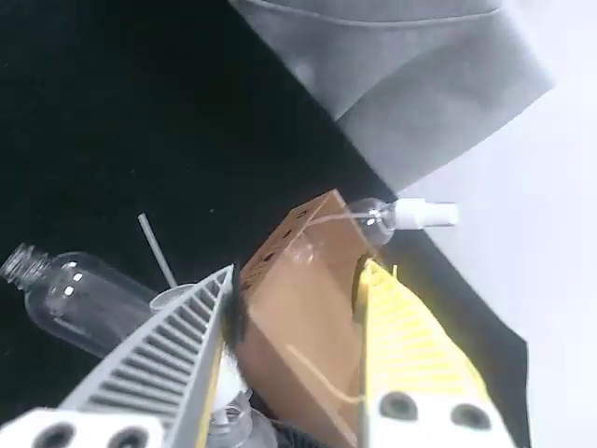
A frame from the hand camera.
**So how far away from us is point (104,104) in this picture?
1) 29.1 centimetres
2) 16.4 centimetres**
1

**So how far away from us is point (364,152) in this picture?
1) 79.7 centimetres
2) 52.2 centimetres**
2

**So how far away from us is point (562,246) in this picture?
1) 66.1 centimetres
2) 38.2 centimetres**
1

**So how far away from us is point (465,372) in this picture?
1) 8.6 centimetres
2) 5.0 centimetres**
1

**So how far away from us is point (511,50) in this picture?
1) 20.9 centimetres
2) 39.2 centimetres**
2

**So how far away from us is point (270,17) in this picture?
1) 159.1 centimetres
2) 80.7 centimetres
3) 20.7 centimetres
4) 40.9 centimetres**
4

